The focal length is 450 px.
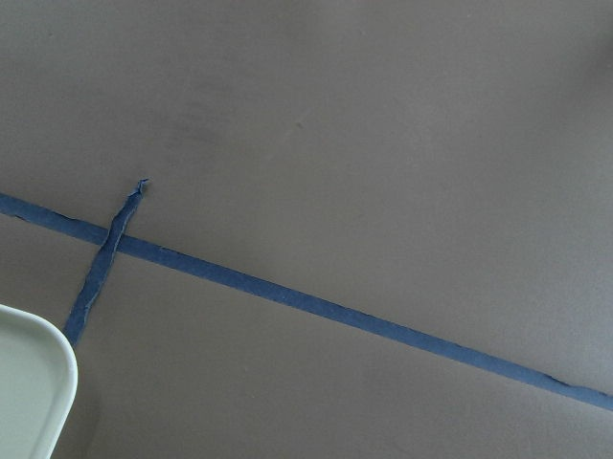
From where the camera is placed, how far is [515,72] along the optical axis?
355 millimetres

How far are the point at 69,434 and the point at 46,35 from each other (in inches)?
8.78

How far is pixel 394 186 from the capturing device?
300mm

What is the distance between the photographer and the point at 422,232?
297 mm

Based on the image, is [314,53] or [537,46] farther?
[537,46]

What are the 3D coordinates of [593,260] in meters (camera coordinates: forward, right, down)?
(0.331, 0.213, 0.021)

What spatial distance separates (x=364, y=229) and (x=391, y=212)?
0.023m

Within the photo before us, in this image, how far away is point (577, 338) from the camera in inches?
12.20

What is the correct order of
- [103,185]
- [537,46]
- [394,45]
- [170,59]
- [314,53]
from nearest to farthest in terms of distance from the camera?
1. [103,185]
2. [170,59]
3. [314,53]
4. [394,45]
5. [537,46]

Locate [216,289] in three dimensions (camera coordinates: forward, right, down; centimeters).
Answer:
(25.2, -5.1, 3.2)

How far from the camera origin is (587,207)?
1.121ft

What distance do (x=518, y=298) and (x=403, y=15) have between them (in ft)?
0.738

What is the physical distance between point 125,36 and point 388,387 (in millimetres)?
267

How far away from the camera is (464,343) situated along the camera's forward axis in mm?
286

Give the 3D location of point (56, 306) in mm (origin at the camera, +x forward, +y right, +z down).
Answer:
(229, -128, 38)

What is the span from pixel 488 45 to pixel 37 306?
362mm

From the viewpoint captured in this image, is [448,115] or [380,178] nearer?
[380,178]

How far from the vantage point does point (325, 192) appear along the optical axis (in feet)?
0.935

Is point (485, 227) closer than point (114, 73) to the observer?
No

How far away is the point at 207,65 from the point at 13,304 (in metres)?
0.177

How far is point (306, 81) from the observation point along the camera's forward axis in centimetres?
30.1

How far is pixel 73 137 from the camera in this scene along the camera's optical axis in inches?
9.91

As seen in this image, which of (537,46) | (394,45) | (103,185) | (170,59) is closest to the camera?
(103,185)
